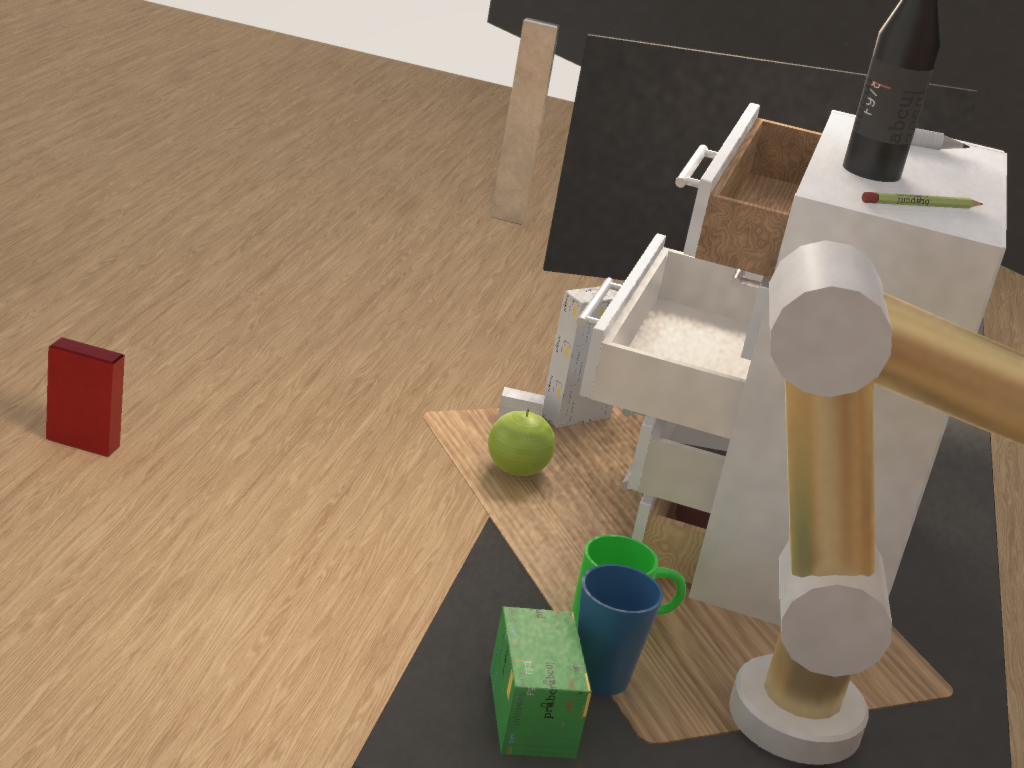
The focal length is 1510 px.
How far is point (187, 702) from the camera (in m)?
2.563
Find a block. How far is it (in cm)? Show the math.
Position in the image: (520, 402)
Endpoints: (501, 402), (541, 410)
Size in the image = √((541 - 501)² + (410 - 402)²) = 41 px
Physical size ≈ 5.2 cm
Depth = focal length · physical size / size in the image = 1510 · 5.2 / 41 = 191.5 cm
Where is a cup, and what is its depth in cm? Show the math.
Position in the image: (614, 628)
Endpoints: (612, 694), (624, 566)
Size in the image = √((624 - 612)² + (694 - 566)²) = 129 px
Physical size ≈ 12.4 cm
Depth = focal length · physical size / size in the image = 1510 · 12.4 / 129 = 145.1 cm
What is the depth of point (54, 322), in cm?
370.8
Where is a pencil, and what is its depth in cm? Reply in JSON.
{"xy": [919, 200], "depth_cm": 145.9}
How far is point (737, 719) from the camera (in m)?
1.450
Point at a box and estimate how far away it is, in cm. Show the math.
Position in the image: (539, 683)
Endpoints: (536, 755), (544, 610)
Size in the image = √((544 - 536)² + (755 - 610)²) = 145 px
Physical size ≈ 13.8 cm
Depth = focal length · physical size / size in the image = 1510 · 13.8 / 145 = 143.7 cm
